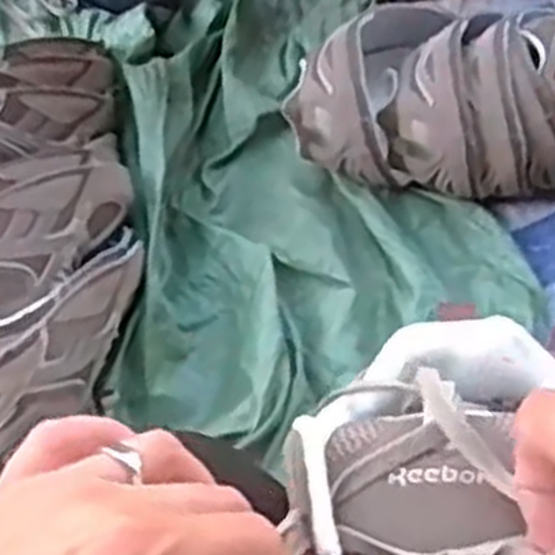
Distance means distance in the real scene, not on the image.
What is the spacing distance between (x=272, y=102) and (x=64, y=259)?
30.8cm

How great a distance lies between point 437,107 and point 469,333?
0.602 meters

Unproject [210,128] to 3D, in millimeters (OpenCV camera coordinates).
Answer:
(-69, -154, 1068)

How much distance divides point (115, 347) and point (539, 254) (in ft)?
1.384

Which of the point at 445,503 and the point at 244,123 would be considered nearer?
the point at 445,503

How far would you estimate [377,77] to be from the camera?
101.8 cm

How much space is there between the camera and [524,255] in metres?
1.012

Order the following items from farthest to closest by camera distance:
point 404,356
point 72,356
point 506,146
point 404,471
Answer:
point 506,146 → point 72,356 → point 404,356 → point 404,471

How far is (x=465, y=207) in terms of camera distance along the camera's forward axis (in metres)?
1.036

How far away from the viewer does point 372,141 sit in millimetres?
975

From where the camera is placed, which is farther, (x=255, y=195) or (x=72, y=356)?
(x=255, y=195)

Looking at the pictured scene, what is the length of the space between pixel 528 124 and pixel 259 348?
1.095 feet

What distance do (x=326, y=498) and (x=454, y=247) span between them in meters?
0.707

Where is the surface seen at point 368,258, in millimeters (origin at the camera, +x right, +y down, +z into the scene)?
(88, -18, 980)

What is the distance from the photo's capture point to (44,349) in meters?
0.801

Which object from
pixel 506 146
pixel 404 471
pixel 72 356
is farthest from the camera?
pixel 506 146

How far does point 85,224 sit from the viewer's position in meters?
0.903

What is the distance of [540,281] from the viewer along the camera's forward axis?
0.992m

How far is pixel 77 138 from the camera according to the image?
96.7 cm

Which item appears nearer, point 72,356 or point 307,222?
point 72,356

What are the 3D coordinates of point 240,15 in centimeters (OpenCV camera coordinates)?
(-4.0, -29.0, 113.9)

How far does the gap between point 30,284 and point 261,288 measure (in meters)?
0.199

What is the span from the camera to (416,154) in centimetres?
97.9
